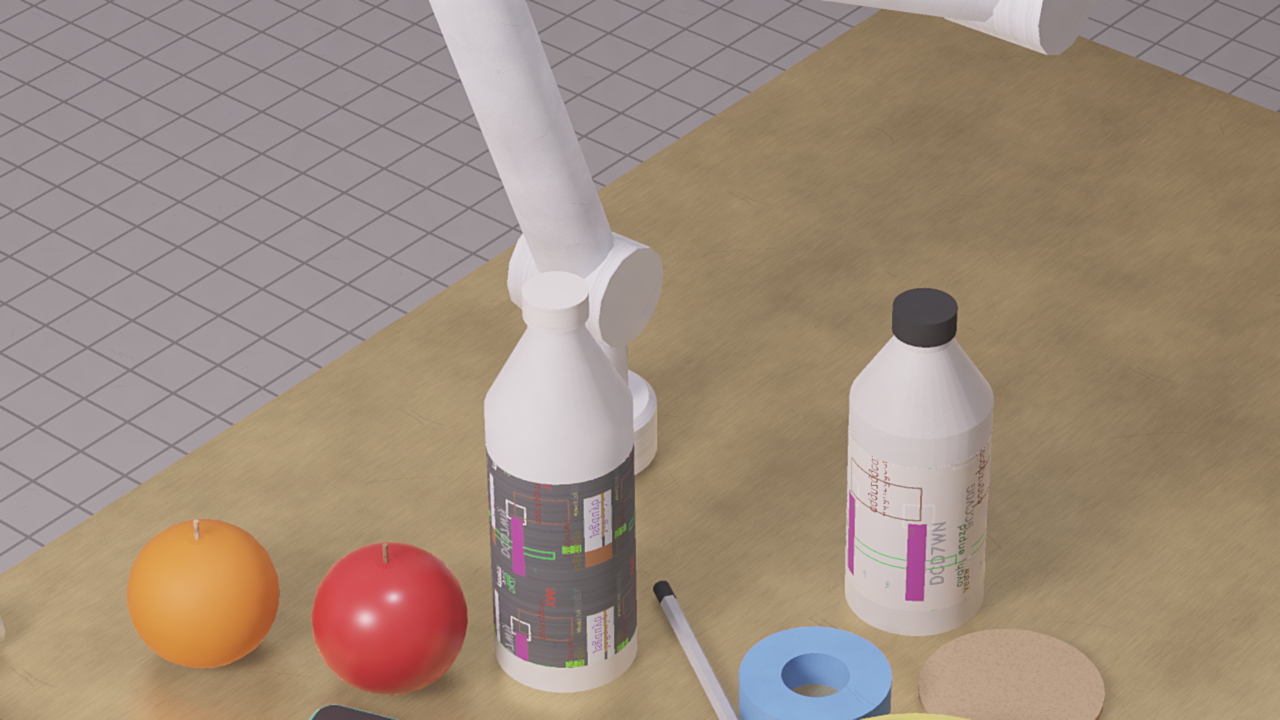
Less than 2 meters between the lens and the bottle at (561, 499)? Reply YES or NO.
YES

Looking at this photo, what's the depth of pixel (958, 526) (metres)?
1.75 meters

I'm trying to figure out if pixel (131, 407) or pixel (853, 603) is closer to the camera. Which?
pixel (853, 603)

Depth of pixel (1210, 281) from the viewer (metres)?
2.03 meters

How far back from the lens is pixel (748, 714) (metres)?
1.73 meters

